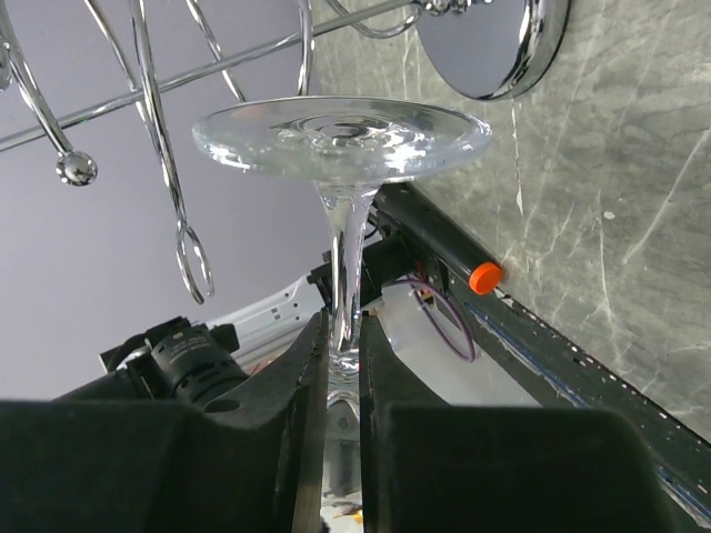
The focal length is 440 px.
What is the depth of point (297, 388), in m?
0.081
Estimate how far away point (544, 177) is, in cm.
31.0
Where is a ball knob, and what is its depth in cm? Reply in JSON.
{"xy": [78, 169], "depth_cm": 16.8}
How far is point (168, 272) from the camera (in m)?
0.820
